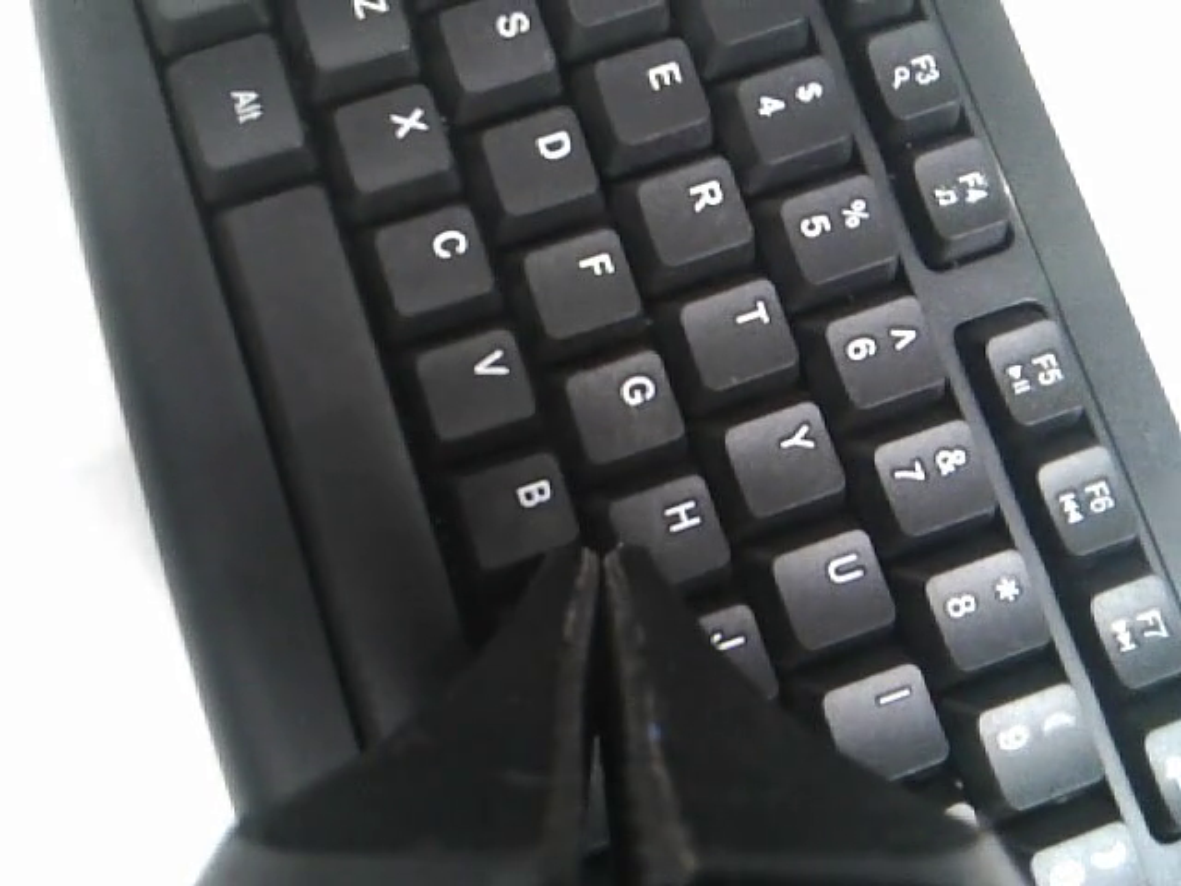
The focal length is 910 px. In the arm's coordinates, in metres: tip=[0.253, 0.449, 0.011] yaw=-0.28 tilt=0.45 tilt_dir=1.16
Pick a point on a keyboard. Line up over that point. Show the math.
Keyboard: pixel (731, 287)
Spot straight below the gripper: (599, 657)
Offset right in the picture ≈ 0.018 m
Offset up in the picture ≈ 0.052 m
Picture right, in the arm's axes = (cos(yaw), sin(yaw)) = (cos(-0.28), sin(-0.28)) = (0.961, -0.276)
Picture up, in the arm's axes = (-sin(yaw), cos(yaw)) = (0.276, 0.961)
Move = offset right · picture right + offset up · picture up = 0.018 · (0.961, -0.276) + 0.052 · (0.276, 0.961) = (0.032, 0.045) m
Target = tip + move = (0.253, 0.449) + (0.032, 0.045) = (0.285, 0.494) m
Length of the move = √(0.032² + 0.045²) = 0.055 m
Lined up before the move (within 0.02 m)? 0.055 ≥ 0.02, so no
